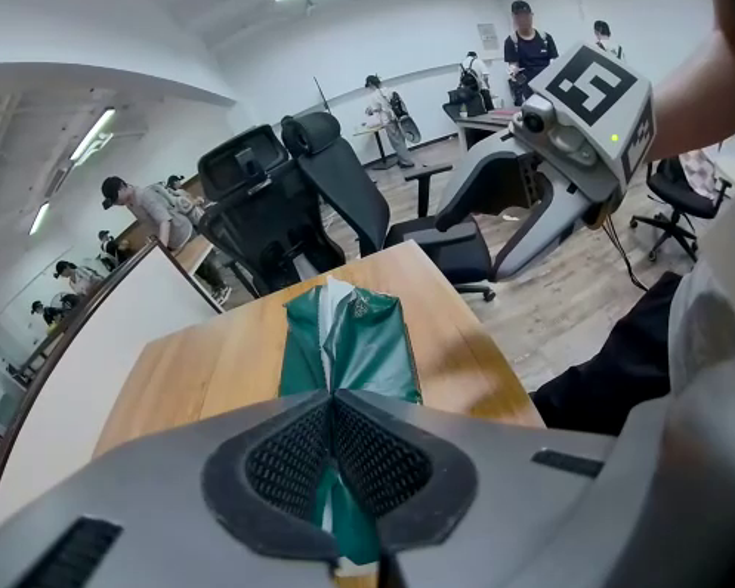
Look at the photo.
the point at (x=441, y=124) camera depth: 3.41m.
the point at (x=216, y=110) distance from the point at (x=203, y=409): 4.49m.
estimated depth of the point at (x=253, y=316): 0.53m.
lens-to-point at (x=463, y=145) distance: 1.91m.
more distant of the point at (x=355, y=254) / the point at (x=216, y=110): The point at (x=216, y=110).
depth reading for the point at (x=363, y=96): 2.98m.
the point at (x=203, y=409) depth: 0.36m.
